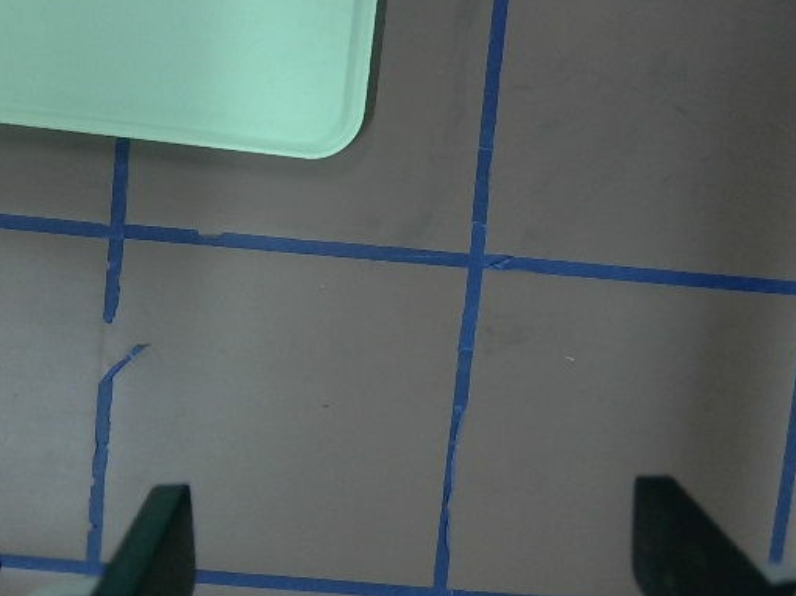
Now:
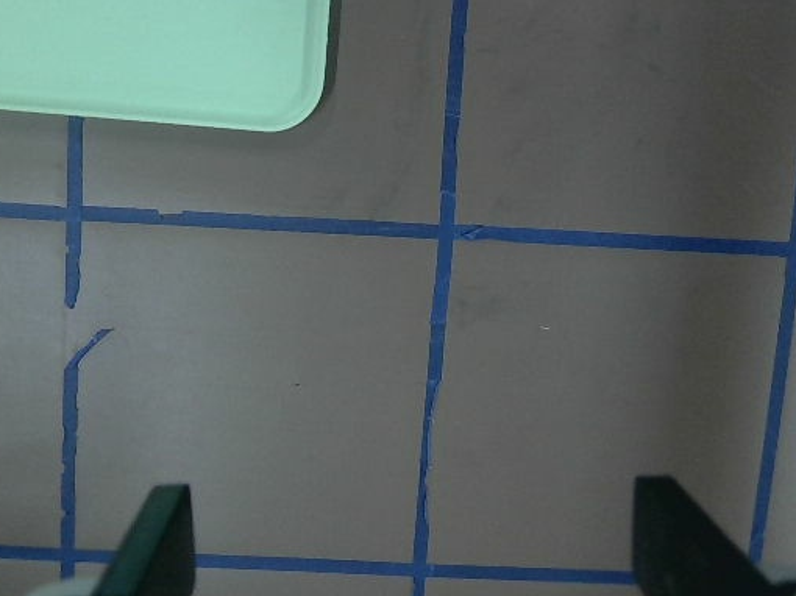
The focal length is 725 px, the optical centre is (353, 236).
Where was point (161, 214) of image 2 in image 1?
[201, 235]
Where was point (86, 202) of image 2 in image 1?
[129, 220]
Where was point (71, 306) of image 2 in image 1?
[109, 321]
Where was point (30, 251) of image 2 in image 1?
[72, 267]
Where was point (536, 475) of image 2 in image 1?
[557, 503]
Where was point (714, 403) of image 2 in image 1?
[733, 437]
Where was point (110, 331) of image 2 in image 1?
[145, 347]
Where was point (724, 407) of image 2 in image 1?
[743, 442]
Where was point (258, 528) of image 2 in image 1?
[282, 547]
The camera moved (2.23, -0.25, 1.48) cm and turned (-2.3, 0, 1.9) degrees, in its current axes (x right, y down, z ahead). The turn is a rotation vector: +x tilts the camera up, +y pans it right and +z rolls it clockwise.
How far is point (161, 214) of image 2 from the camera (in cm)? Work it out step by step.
Same point in image 1: (201, 235)
Lens distortion: small
Without the rotation = (201, 235) rotated by (2.3, 0, -1.9) degrees = (200, 211)
Disparity in x = 200 - 161 = 39 px
Pixels from centre = 200 - 353 = -153 px
Depth = (focal length × move right - pixels from centre × move ahead) / disparity = (725 × 2.23 - (-153) × 1.48) / 39 = (1616.75 - (-226.44)) / 39 = 1843.19 / 39 = 47.3 cm
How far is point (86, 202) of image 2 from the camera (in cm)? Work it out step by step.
Same point in image 1: (129, 220)
Lens distortion: small
Without the rotation = (129, 220) rotated by (2.3, 0, -1.9) degrees = (128, 198)
Disparity in x = 128 - 86 = 42 px
Pixels from centre = 128 - 353 = -225 px
Depth = (focal length × move right - pixels from centre × move ahead) / disparity = (725 × 2.23 - (-225) × 1.48) / 42 = (1616.75 - (-333)) / 42 = 1949.75 / 42 = 46.4 cm
